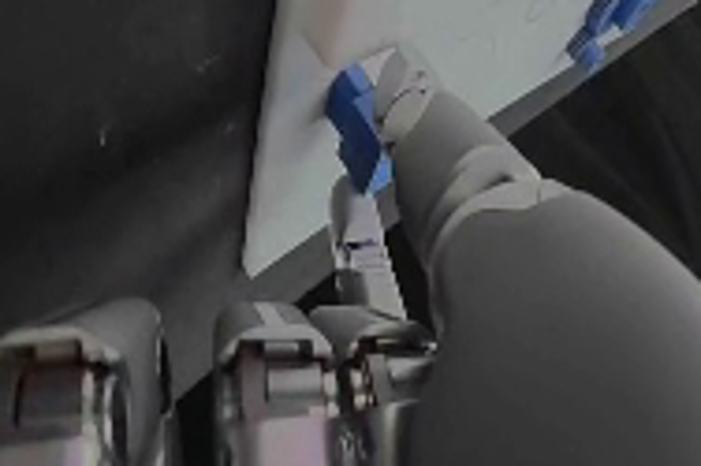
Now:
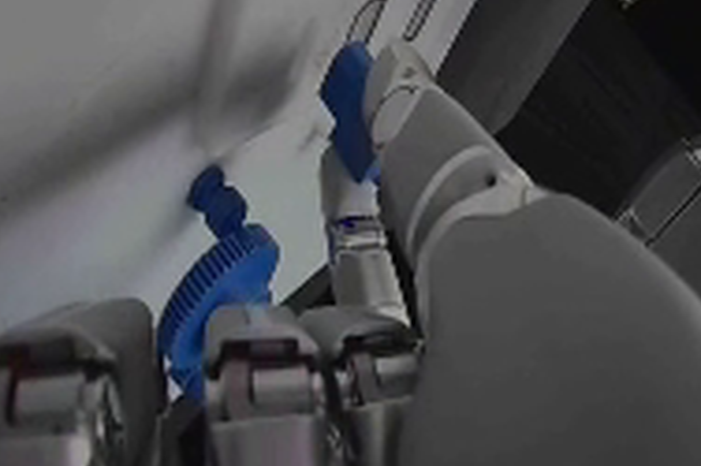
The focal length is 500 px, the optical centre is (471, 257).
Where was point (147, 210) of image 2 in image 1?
out of view
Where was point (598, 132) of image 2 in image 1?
out of view
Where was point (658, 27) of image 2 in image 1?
out of view
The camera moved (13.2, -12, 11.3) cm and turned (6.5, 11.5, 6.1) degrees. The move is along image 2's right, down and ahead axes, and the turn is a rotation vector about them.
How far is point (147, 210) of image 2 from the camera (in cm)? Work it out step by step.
Match in image 1: out of view, so can't triangulate
Depth ≈ 12.8 cm
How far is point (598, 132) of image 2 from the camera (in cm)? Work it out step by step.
Match in image 1: out of view, so can't triangulate
Depth ≈ 168.0 cm
